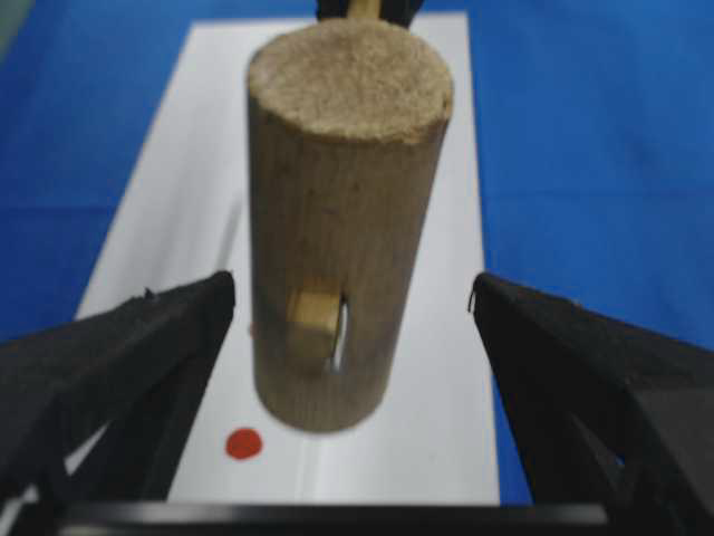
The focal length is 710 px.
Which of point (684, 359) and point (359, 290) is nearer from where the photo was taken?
point (684, 359)

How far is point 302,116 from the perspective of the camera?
12.7 cm

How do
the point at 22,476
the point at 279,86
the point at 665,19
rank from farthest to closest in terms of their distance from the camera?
the point at 665,19, the point at 279,86, the point at 22,476

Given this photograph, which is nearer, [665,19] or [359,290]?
[359,290]

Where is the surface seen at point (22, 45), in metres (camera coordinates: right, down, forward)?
(-0.280, -0.190, 0.613)

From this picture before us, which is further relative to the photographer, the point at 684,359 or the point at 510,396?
the point at 510,396

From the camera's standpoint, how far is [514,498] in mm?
317

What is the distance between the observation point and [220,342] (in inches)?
6.27

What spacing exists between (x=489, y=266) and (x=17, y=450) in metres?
0.34

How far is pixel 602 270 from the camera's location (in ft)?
1.31

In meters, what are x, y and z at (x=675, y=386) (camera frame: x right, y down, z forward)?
(0.043, 0.016, 0.093)

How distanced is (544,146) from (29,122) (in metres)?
0.38

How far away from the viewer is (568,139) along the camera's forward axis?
1.560 ft

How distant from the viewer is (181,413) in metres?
0.14

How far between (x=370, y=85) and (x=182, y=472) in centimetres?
23.9

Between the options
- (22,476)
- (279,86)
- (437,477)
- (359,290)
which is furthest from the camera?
(437,477)

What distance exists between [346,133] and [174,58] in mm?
496

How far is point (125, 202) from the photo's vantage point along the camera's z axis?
46.9 centimetres

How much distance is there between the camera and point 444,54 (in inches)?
21.57

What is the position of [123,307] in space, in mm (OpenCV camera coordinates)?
(-41, 8, 132)

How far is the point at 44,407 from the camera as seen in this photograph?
0.296ft

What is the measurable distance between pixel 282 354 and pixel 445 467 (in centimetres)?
18.4

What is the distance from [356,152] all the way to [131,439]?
67mm
